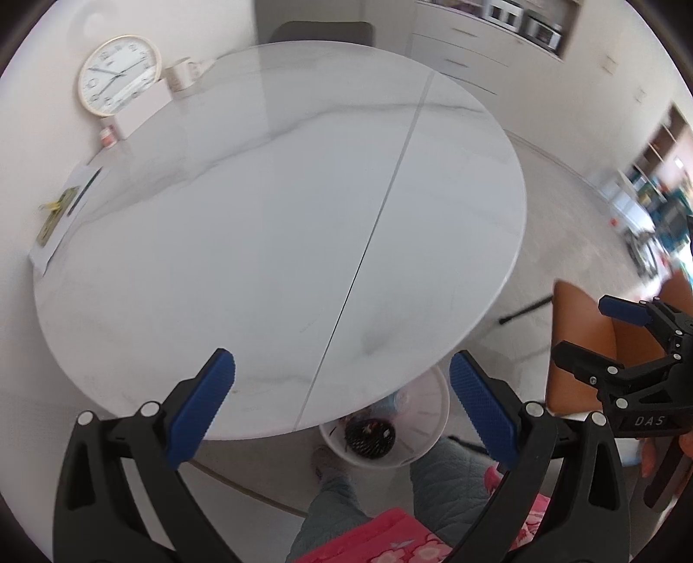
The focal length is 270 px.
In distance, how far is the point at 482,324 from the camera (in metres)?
1.05

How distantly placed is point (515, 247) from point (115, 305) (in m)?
0.58

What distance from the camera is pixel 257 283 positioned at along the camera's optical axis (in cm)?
29.3

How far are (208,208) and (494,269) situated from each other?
15.89 inches

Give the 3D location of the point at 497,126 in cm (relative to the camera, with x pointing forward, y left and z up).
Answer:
(47.9, -37.2, 37.1)

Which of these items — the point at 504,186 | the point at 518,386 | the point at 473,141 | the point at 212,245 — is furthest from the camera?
the point at 518,386

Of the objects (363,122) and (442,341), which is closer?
(442,341)

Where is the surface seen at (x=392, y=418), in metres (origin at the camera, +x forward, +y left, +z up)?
(0.505, -0.106, -0.289)

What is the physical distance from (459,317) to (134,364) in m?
0.39

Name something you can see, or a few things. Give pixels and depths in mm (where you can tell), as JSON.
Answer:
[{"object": "mug", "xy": [182, 73]}, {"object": "small jar", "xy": [108, 135]}, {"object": "table", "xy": [277, 225], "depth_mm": 326}, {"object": "clock", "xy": [117, 80]}]

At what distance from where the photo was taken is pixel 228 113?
1.489ft

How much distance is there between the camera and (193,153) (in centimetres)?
39.5

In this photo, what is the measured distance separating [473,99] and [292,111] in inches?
19.30

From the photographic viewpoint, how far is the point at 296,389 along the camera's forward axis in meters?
0.25

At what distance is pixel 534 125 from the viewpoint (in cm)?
150.3

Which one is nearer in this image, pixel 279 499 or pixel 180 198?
pixel 180 198

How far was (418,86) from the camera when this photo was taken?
53.5 centimetres

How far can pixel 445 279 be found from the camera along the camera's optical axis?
30.3 centimetres
